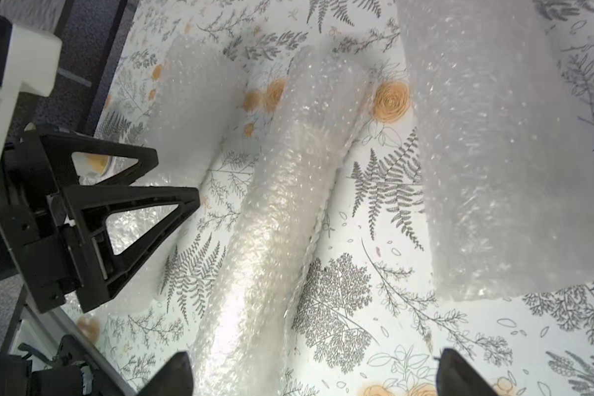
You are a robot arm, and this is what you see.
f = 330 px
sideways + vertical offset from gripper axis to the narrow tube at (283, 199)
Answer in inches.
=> Move 1.0 in to the left and 2.1 in down.
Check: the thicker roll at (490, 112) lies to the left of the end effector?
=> nope
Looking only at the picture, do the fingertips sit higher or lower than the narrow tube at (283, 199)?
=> In the picture, the fingertips appear lower than the narrow tube at (283, 199).
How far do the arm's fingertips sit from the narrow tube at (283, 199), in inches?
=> 7.6 in in a straight line.
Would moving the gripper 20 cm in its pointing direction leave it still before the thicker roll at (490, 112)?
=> nope
